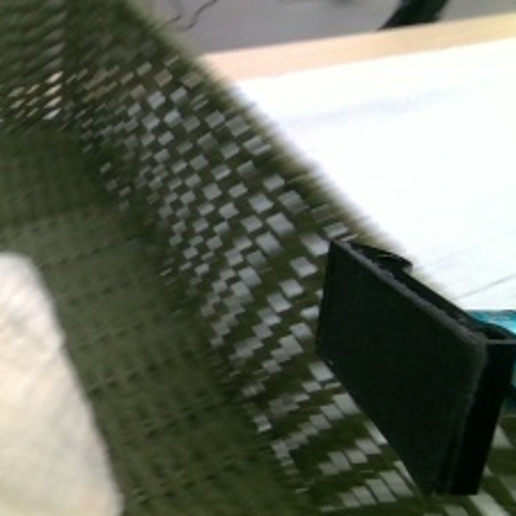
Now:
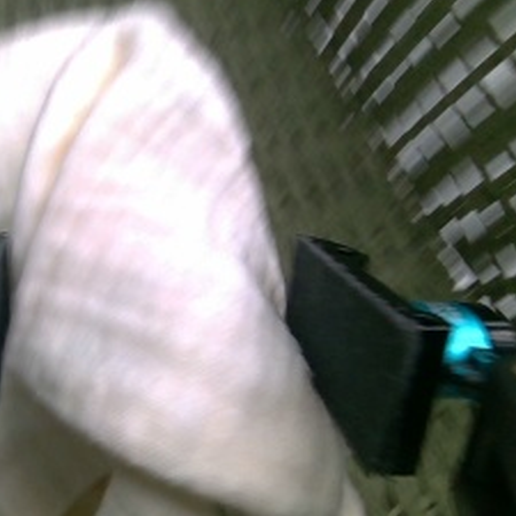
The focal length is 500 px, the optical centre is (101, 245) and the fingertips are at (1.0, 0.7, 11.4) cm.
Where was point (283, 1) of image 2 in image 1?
[127, 230]
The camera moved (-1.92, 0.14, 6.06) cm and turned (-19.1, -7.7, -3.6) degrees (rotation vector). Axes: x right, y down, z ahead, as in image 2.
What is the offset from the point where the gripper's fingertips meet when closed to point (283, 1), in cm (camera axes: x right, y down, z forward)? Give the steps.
Match in image 1: (127, 230)
Lens distortion: small
Corrected for the turn = (127, 230) rotated by (19.1, 7.7, 3.6) degrees = (207, 57)
Parallax in x = 207 - 283 = -76 px
Pixels from centre = 207 - 101 = 106 px
Depth = (focal length * move right - pixels from centre * move ahead) / parallax = (500 * (-1.92) - 106 * 6.06) / (-76) = (-960 - 642.36) / (-76) = -1602.36 / (-76) = 21.1 cm
Right of the camera = (x - centre x) * depth / focal length = (283 - 101) * 21.1 / 500 = 7.7 cm
Down from the camera = (y - centre y) * depth / focal length = (1 - 245) * 21.1 / 500 = -10.3 cm
Offset = (right, down, depth) - fingertips = (7.7, -10.3, 21.1) - (1.0, 0.7, 11.4) = (6.7, -11.0, 9.7) cm
Between the fingers? no
